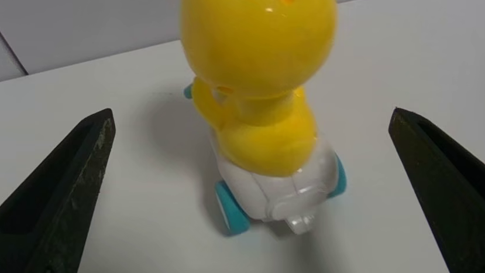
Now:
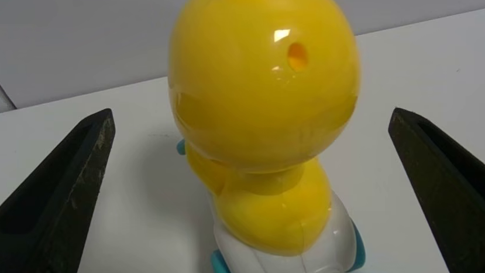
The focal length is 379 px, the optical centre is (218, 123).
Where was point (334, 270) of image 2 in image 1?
[320, 190]
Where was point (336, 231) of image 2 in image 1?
[321, 160]
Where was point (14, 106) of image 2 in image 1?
[25, 72]
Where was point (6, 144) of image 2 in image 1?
[21, 105]
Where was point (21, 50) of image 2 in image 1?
[33, 17]
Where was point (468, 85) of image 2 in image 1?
[442, 44]
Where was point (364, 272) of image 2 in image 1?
[346, 199]
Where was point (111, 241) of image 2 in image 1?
[125, 183]
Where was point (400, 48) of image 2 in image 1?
[382, 12]
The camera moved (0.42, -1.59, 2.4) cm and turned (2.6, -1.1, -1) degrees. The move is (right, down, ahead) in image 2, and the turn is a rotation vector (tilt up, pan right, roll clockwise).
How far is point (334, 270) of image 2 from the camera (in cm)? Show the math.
In image 1: (320, 190)
Lens distortion: small
Corrected for the turn = (320, 190) rotated by (-2.6, 1.1, 1) degrees = (327, 210)
Disparity in y = 210 - 270 = -60 px
Pixels from centre = 210 - 123 = 87 px
Depth = (focal length * move down - pixels from centre * move ahead) / disparity = (379 * (-1.59) - 87 * 2.4) / (-60) = (-602.61 - 208.8) / (-60) = -811.41 / (-60) = 13.5 cm
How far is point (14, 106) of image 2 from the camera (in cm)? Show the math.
In image 1: (25, 72)
Lens distortion: small
Corrected for the turn = (25, 72) rotated by (-2.6, 1.1, 1) degrees = (36, 87)
Disparity in x = 36 - 14 = 22 px
Pixels from centre = 36 - 218 = -182 px
Depth = (focal length * move right - pixels from centre * move ahead) / disparity = (379 * 0.42 - (-182) * 2.4) / 22 = (159.18 - (-436.8)) / 22 = 595.98 / 22 = 27.1 cm
